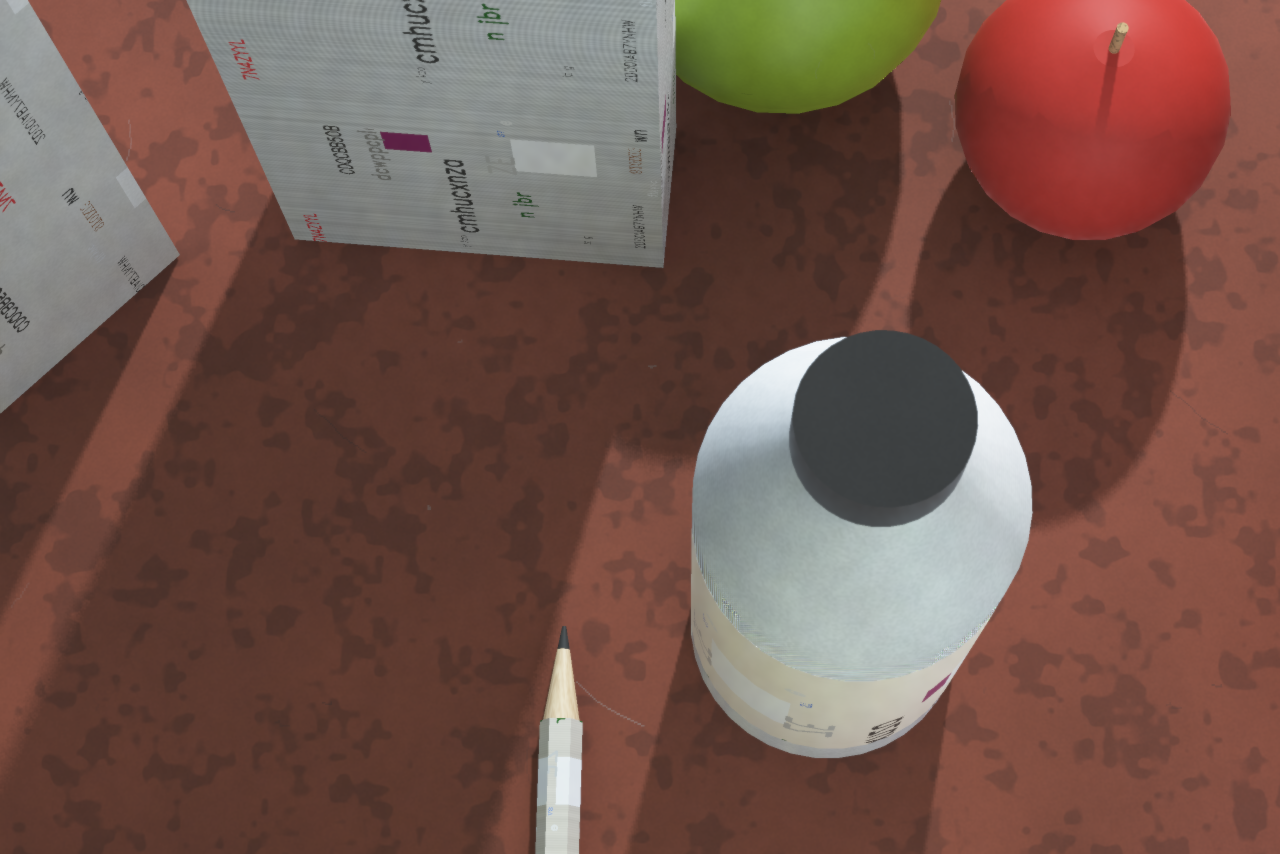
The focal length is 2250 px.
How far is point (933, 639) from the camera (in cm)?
40.2
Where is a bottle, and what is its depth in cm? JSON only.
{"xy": [850, 539], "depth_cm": 38.1}
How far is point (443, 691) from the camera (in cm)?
52.0
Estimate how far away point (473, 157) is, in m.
0.492
